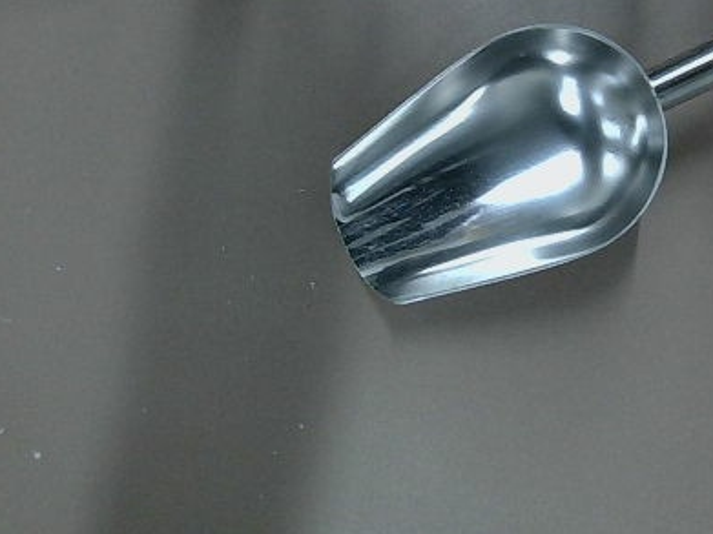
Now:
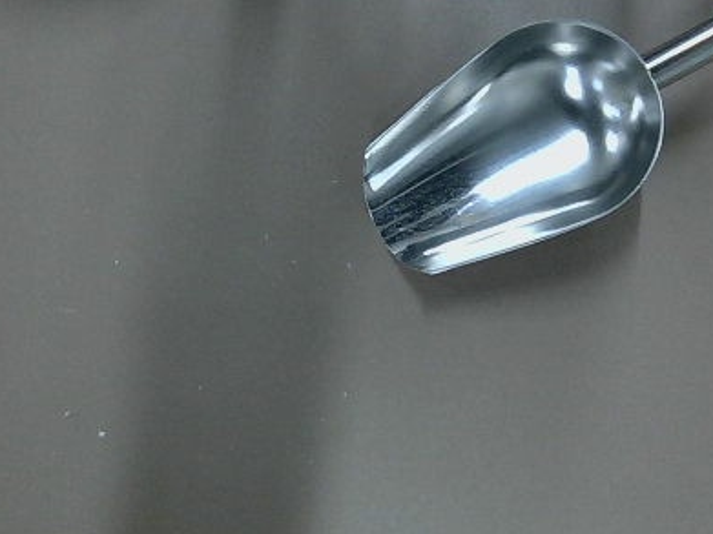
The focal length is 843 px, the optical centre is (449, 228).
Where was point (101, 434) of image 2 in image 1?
[37, 456]
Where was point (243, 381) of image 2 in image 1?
[193, 406]
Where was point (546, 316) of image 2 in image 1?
[527, 350]
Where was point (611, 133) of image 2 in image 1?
[610, 155]
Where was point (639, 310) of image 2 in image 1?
[630, 349]
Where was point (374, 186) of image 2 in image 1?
[347, 198]
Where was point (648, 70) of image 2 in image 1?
[653, 87]
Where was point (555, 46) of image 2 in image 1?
[551, 54]
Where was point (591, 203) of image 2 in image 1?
[584, 232]
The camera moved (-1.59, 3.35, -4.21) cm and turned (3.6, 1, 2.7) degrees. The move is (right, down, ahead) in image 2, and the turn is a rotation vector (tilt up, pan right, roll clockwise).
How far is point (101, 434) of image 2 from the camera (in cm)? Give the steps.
Same point in image 1: (37, 456)
Lens distortion: small
Without the rotation = (37, 456) rotated by (-3.6, -1, -2.7) degrees = (23, 536)
Disparity in y = 536 - 434 = 102 px
Pixels from centre = 536 - 228 = 308 px
Depth = (focal length * move down - pixels from centre * move ahead) / disparity = (843 * 3.35 - 308 * (-4.21)) / 102 = (2824.05 - (-1296.68)) / 102 = 4120.73 / 102 = 40.4 cm
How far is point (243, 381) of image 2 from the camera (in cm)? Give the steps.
Same point in image 1: (193, 406)
Lens distortion: small
Without the rotation = (193, 406) rotated by (-3.6, -1, -2.7) degrees = (183, 476)
Disparity in y = 476 - 381 = 95 px
Pixels from centre = 476 - 228 = 248 px
Depth = (focal length * move down - pixels from centre * move ahead) / disparity = (843 * 3.35 - 248 * (-4.21)) / 95 = (2824.05 - (-1044.08)) / 95 = 3868.13 / 95 = 40.7 cm
